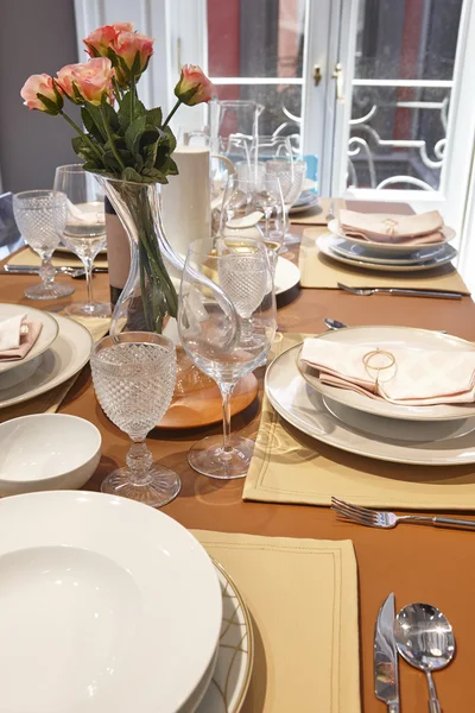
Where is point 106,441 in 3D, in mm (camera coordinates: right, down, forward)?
(-150, 97, 759)

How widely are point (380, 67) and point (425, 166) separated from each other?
1.75 feet

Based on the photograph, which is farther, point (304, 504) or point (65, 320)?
point (65, 320)

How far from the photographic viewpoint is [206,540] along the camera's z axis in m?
0.59

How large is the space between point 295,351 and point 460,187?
260cm

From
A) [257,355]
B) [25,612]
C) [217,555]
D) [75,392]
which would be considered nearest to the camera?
[25,612]

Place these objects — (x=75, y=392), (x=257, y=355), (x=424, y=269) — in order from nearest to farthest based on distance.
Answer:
(x=257, y=355)
(x=75, y=392)
(x=424, y=269)

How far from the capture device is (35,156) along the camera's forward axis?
113 inches

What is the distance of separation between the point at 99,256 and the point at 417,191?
230 centimetres

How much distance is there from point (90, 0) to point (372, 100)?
1.32 m

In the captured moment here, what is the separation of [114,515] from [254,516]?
152 mm

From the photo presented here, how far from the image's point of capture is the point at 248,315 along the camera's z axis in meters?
0.79

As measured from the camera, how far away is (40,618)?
1.54 feet

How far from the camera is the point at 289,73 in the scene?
10.2 ft

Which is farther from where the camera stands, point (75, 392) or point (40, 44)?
point (40, 44)

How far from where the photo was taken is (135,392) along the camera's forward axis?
2.05 ft

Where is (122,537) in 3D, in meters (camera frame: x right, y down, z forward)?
(-0.09, 0.14, 0.51)

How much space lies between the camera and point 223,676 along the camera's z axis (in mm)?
433

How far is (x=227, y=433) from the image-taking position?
728 millimetres

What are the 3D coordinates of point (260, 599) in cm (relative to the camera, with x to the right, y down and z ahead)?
(2, 19, 52)

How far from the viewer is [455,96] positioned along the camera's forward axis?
3.04 metres

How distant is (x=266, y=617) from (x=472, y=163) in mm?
2997

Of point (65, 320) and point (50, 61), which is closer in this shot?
point (65, 320)
